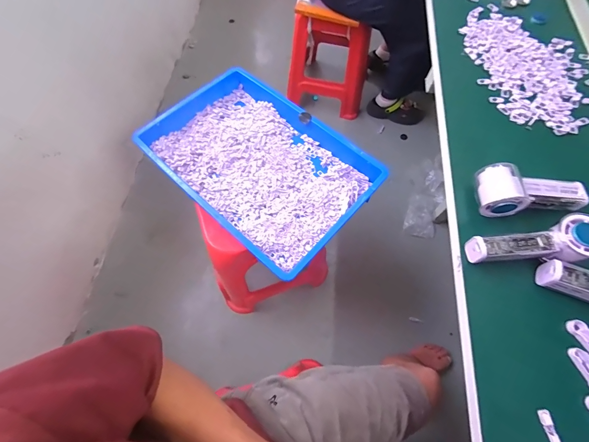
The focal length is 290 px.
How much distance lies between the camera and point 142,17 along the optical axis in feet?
4.216

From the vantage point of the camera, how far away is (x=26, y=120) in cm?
76.6

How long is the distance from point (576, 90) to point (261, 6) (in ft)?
5.771

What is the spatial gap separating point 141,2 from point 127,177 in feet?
2.532

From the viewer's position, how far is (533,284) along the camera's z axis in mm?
395

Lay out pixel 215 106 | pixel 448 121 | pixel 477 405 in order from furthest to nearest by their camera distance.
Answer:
1. pixel 215 106
2. pixel 448 121
3. pixel 477 405

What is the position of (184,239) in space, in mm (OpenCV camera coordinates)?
(-460, 79, 1222)

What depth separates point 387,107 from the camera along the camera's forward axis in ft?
4.386

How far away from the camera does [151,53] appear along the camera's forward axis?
52.36 inches

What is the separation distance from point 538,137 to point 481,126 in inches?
3.54

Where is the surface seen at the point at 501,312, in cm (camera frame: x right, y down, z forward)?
(27.0, 12.0, 38.2)

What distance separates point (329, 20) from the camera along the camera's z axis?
104.1cm

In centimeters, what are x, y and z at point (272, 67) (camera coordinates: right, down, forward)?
(-13.3, -93.9, 179.6)

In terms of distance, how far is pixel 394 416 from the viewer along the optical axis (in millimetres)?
500

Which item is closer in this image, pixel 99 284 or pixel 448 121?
pixel 448 121

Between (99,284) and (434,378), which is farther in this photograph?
(99,284)

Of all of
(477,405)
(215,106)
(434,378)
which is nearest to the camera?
(477,405)

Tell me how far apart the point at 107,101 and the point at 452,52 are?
49.97 inches

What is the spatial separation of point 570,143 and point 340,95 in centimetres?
96.1

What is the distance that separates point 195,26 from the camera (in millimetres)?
1560

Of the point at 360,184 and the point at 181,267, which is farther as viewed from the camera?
the point at 181,267

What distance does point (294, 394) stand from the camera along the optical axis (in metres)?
0.483

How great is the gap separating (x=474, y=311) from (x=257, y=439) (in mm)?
307
